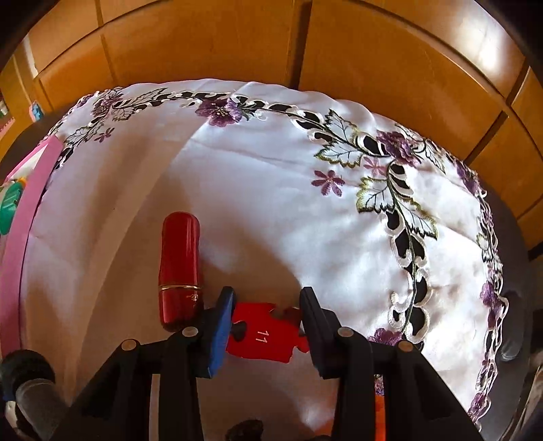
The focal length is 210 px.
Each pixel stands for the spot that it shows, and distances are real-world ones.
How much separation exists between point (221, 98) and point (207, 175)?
12.9 centimetres

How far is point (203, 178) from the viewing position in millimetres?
154

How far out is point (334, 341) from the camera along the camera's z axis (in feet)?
0.243

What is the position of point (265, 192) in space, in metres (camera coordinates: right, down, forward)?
(-0.001, -0.034, 0.154)

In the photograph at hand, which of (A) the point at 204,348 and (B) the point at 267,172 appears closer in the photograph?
(A) the point at 204,348

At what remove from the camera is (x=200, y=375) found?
6.1 centimetres

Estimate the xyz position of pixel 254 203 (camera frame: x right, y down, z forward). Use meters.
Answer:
(-0.009, -0.025, 0.150)

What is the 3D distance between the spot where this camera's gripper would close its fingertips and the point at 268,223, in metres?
0.048

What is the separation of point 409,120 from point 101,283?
1.484ft

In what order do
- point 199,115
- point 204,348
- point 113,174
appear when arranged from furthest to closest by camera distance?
point 199,115 → point 113,174 → point 204,348

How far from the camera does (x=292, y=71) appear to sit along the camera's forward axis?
9.78 inches

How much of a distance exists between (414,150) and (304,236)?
0.201 meters

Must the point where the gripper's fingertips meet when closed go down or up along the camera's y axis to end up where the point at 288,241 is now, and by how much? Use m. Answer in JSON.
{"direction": "up", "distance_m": 0.034}

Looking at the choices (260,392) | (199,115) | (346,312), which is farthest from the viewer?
(199,115)

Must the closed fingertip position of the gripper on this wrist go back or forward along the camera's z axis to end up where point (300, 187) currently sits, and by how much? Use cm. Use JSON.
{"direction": "forward", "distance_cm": 3.0}

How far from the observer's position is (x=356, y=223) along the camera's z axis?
0.491 ft

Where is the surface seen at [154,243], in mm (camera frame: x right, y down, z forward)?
(-78, 4, 130)

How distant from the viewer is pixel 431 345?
0.110m

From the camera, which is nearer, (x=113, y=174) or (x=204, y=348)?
(x=204, y=348)

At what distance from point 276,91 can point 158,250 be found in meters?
0.236

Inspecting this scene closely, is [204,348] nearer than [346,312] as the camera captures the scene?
Yes

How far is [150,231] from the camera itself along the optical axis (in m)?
0.133

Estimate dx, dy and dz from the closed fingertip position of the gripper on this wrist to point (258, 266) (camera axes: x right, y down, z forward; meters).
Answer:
(-0.007, -0.018, 0.002)

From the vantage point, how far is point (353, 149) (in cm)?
18.3

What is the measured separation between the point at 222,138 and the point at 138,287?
14.5 cm

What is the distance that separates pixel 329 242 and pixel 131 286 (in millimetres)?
140

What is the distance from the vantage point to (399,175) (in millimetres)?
176
